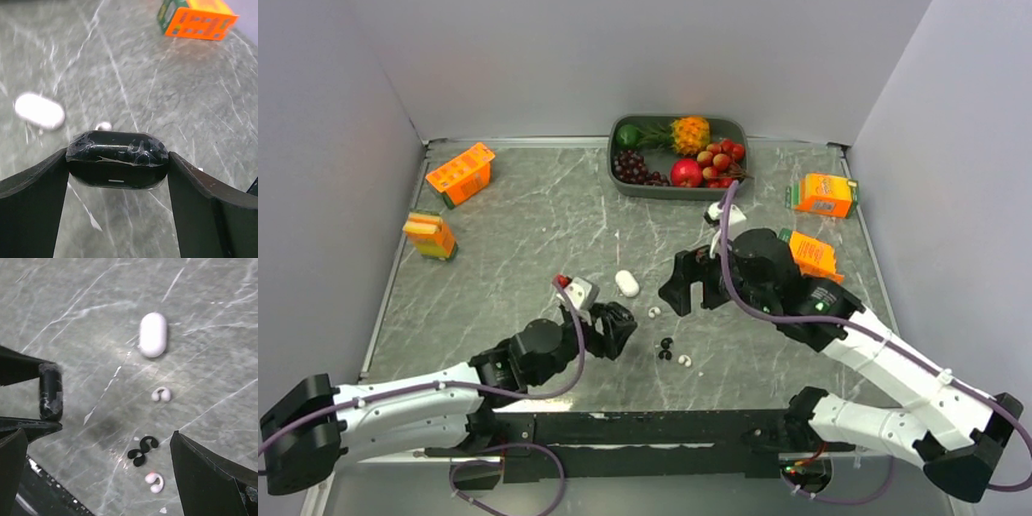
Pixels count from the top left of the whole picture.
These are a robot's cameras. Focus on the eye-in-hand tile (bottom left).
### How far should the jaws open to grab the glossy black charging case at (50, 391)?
approx. 2.3 cm

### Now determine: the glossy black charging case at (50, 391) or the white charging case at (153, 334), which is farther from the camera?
the white charging case

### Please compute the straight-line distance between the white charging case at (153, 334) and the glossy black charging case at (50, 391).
approx. 19.4 cm

